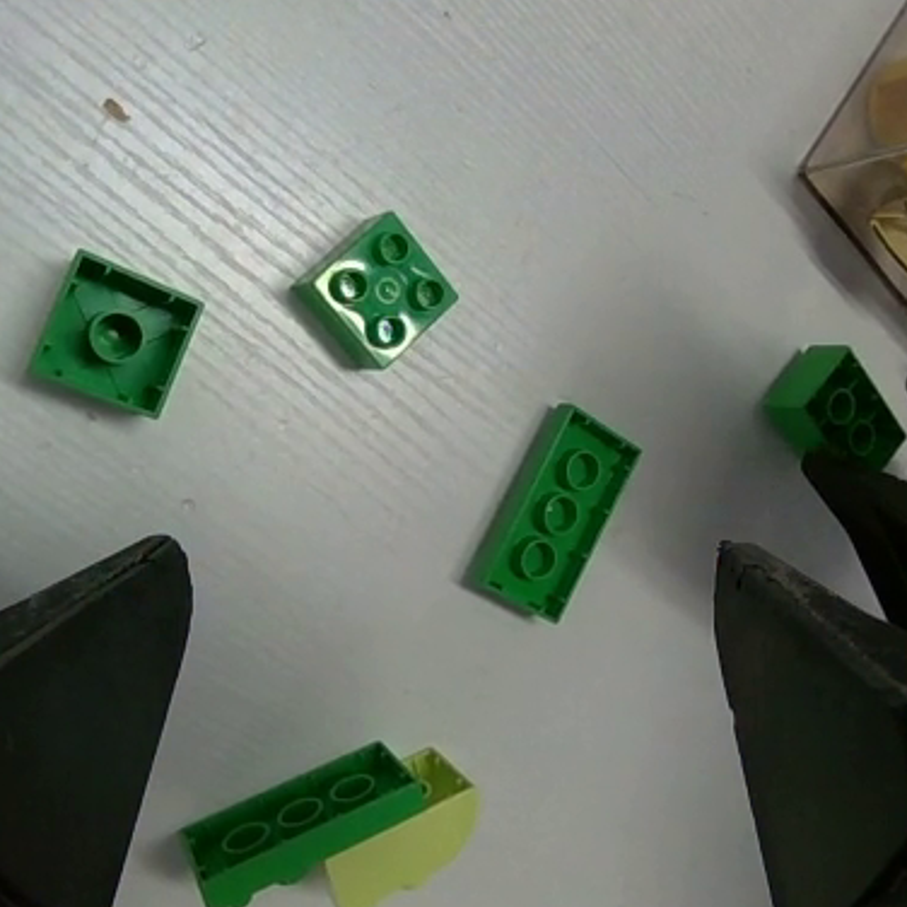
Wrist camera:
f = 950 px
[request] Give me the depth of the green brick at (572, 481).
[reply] 30.9 centimeters
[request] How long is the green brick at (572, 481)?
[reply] 6.6 centimeters
